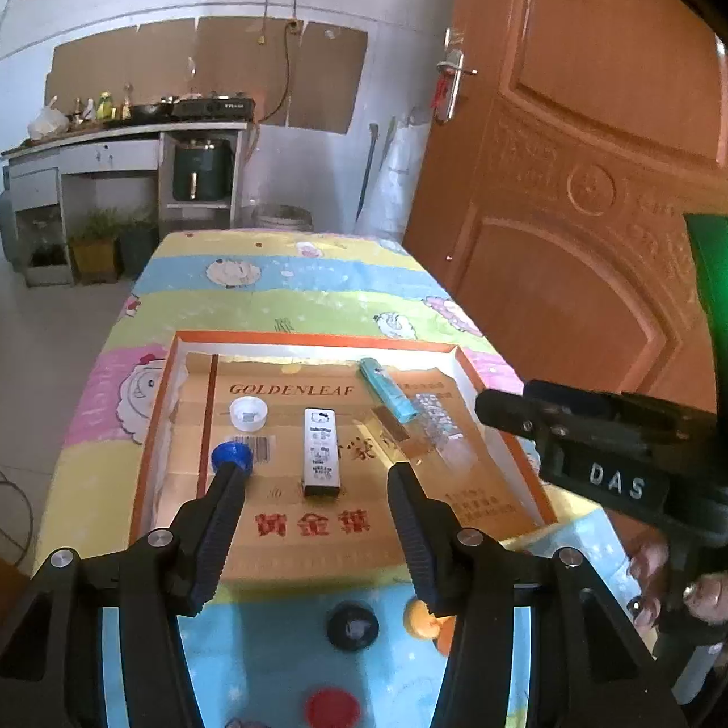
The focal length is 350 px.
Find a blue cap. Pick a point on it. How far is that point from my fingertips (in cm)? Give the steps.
Where the fingertips would meet: pixel (318, 470), depth ≈ 13.1 cm
Blue cap: pixel (238, 452), depth ≈ 24.7 cm
Forward = object depth - fingertip depth = 24.7 - 13.1 = 11.6 cm
Right of the fingertips ≈ -5.9 cm
Down from the fingertips ≈ 1.9 cm
Distance = √(forward² + right² + down²) = √(11.6² + (-5.9)² + 1.9²) = 13.2 cm
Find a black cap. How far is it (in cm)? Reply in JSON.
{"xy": [351, 621], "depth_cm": 17.0}
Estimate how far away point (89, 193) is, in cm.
130.4
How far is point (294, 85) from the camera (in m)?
1.335
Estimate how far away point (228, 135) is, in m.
1.208
